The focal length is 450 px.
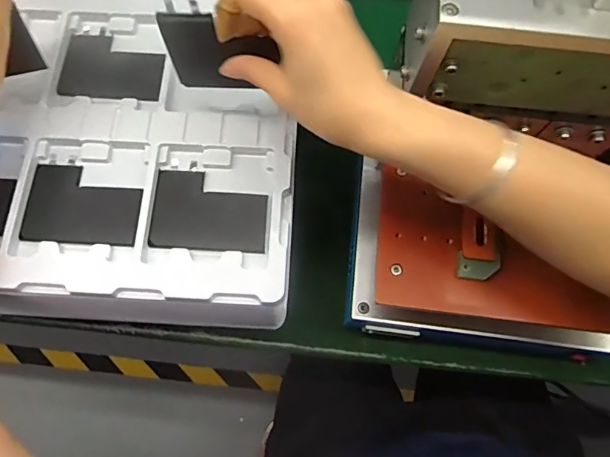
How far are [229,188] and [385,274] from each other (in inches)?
5.58

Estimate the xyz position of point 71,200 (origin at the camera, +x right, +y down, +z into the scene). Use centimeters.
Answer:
(-18.4, -2.2, 34.3)

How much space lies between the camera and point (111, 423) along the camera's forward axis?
928 mm

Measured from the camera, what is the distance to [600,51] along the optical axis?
276mm

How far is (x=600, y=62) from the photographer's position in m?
0.29

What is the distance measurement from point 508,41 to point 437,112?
5.9 centimetres

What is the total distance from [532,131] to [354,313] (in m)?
0.20

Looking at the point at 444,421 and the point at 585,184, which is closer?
the point at 585,184

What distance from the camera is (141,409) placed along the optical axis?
995 mm

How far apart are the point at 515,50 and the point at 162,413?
101.4 centimetres

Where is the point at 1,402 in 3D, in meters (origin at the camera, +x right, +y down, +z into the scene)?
(-0.603, 0.347, 0.856)

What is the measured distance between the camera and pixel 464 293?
358mm

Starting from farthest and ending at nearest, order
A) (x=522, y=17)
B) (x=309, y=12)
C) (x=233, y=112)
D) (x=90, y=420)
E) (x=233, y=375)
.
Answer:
1. (x=233, y=375)
2. (x=90, y=420)
3. (x=233, y=112)
4. (x=522, y=17)
5. (x=309, y=12)

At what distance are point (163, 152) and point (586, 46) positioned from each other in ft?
0.96

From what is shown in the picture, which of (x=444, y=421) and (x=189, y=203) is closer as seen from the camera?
(x=189, y=203)

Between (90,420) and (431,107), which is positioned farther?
(90,420)

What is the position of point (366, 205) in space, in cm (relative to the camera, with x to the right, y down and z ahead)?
(5.5, -2.1, 41.2)

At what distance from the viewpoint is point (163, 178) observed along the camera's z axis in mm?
354

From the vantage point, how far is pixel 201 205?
1.142ft

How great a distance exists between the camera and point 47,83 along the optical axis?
1.206ft

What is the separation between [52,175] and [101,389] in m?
0.81

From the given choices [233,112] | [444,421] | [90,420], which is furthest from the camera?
[90,420]

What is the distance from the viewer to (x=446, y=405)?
61.5 centimetres
